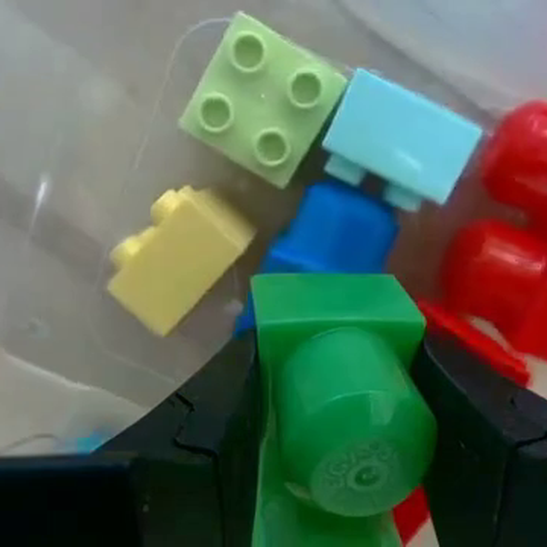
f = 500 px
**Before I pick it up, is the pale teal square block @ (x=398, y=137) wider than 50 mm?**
nope

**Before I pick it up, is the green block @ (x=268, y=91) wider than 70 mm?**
nope

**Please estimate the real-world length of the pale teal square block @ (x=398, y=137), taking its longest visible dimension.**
about 32 mm

